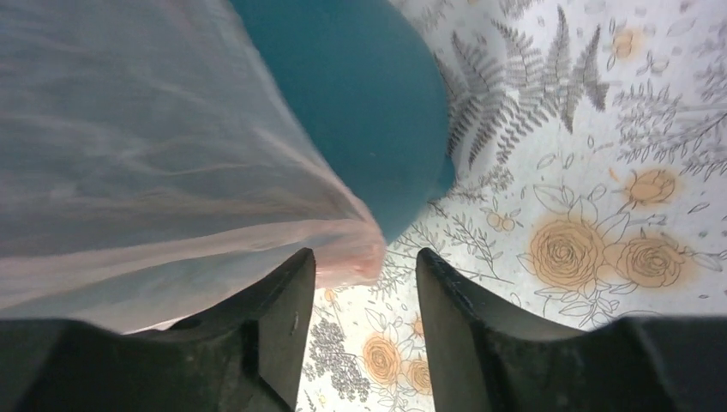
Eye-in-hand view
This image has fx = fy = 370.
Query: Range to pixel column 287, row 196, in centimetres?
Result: 12.1 centimetres
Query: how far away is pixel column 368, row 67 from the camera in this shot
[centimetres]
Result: 17.0 centimetres
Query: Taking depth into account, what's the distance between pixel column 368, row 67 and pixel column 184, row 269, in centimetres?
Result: 11.6 centimetres
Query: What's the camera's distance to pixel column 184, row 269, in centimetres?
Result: 11.4 centimetres
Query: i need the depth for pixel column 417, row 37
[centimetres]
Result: 22.6 centimetres
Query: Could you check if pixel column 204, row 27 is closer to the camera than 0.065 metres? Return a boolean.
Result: False
